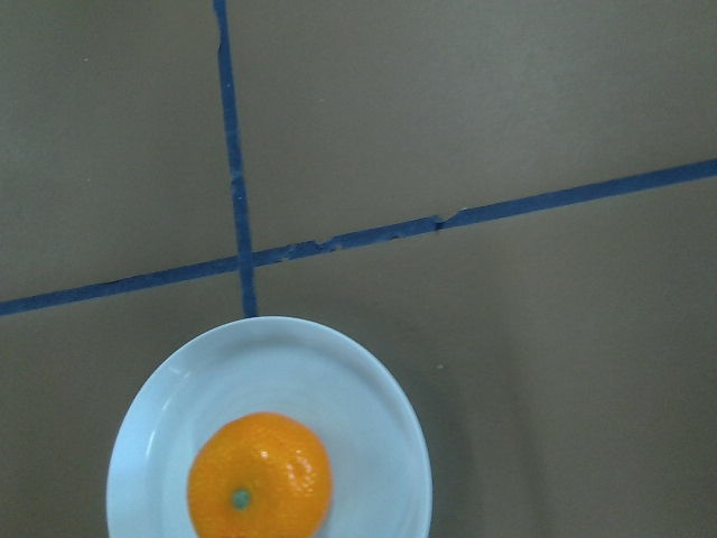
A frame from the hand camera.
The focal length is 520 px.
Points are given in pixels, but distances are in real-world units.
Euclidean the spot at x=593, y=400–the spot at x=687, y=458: 5.4 cm
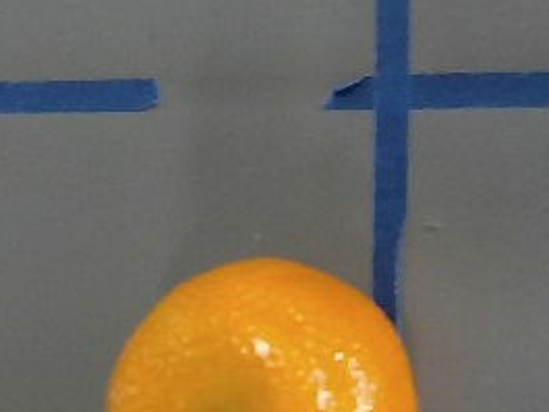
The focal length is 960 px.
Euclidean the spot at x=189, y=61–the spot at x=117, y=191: 4.5 cm
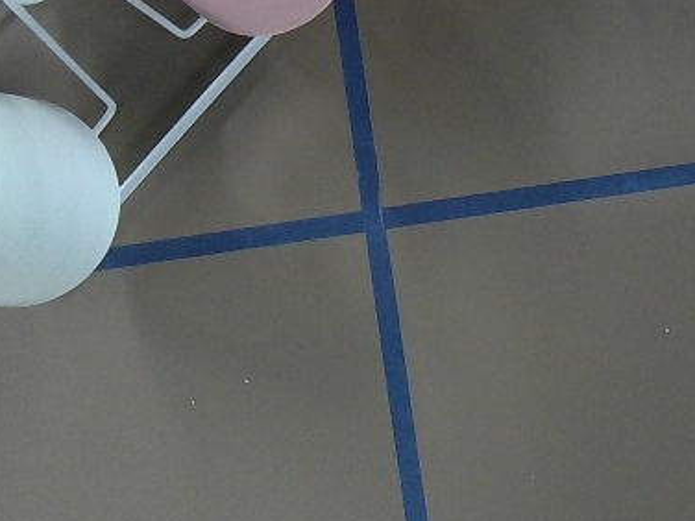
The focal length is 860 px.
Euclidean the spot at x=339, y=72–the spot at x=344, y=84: 0.6 cm
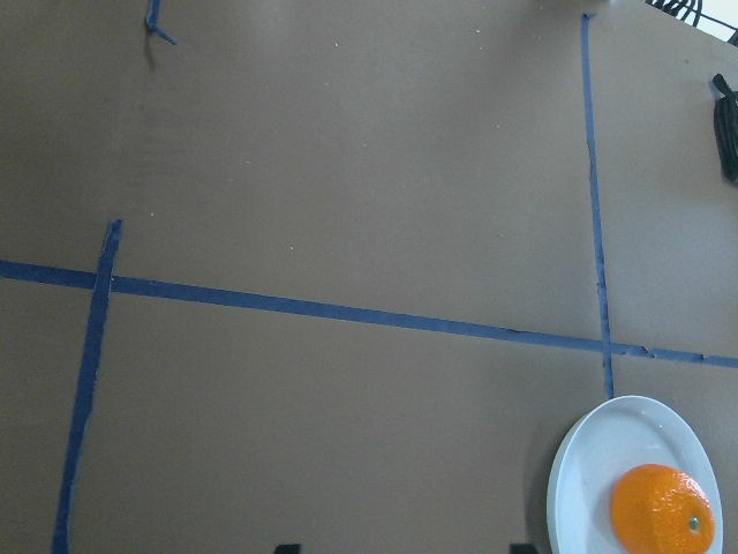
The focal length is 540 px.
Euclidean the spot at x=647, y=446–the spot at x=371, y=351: 27.2 cm
